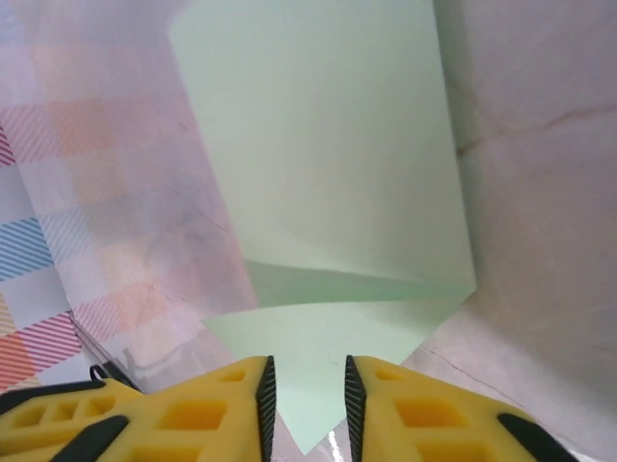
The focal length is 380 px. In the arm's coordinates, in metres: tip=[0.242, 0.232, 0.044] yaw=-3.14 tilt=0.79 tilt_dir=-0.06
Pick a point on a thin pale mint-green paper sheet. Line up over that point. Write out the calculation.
Thin pale mint-green paper sheet: pixel (318, 95)
Spot straight below the gripper: (390, 314)
Error right in the image ≈ -0.030 m
Error up in the image ≈ 0.062 m
Image right, in the arm's axes = (cos(yaw), sin(yaw)) = (cos(-3.14), sin(-3.14)) = (-1.000, -0.002)
Image up, in the arm's axes = (-sin(yaw), cos(yaw)) = (0.002, -1.000)
Move = error right * image right + error up * image up = -0.030 * (-1.000, -0.002) + 0.062 * (0.002, -1.000) = (0.030, -0.062) m
Goal = tip + move = (0.242, 0.232) + (0.030, -0.062) = (0.272, 0.170) m
Distance to move = sqrt(0.030^2 + (-0.062)^2) = 0.069 m
Lined up to begin with (within 0.02 m)? 0.069 >= 0.02, so no
